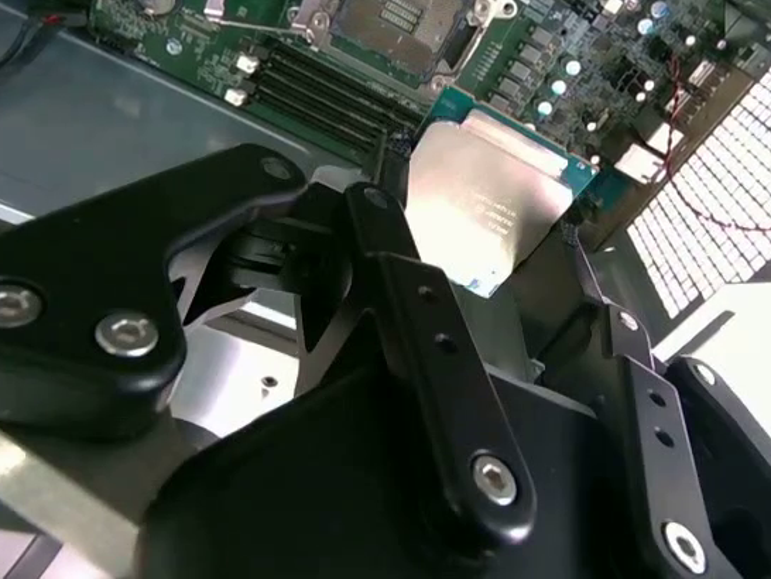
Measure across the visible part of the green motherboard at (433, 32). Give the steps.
True size ≈ 33.3 cm
Endpoints: (93, 32), (723, 32)
Apparent size = 723 - 93 = 630 px
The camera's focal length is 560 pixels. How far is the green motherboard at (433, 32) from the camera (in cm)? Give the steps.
Depth = focal length × true size / apparent size = 560 × 33.3 / 630 = 29.6 cm
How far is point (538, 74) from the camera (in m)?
0.305
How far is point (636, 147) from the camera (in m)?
0.298
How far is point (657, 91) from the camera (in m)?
0.308
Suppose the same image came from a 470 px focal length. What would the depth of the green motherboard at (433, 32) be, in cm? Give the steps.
Depth = focal length × true size / apparent size = 470 × 33.3 / 630 = 24.8 cm
